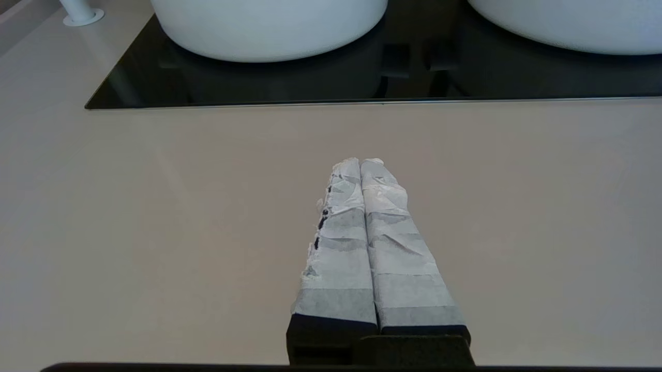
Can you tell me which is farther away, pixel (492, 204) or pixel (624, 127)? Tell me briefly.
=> Of pixel (492, 204) and pixel (624, 127), the one sitting further away is pixel (624, 127).
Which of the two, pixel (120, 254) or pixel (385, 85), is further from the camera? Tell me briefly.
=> Out of pixel (120, 254) and pixel (385, 85), the one further from the camera is pixel (385, 85).
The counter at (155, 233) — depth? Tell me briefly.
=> The camera is separated from the counter at (155, 233) by 26.9cm.
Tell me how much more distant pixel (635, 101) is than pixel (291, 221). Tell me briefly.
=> The distance from the camera to pixel (635, 101) exceeds that to pixel (291, 221) by 7.5cm.
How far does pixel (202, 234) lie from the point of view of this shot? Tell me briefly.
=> Pixel (202, 234) sits 26.6cm from the camera.
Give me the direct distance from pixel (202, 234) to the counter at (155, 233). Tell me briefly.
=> Measured point to point, pixel (202, 234) and the counter at (155, 233) are 4.0cm apart.
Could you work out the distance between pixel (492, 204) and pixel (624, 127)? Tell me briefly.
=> The 3D distance between pixel (492, 204) and pixel (624, 127) comes to 17.5cm.
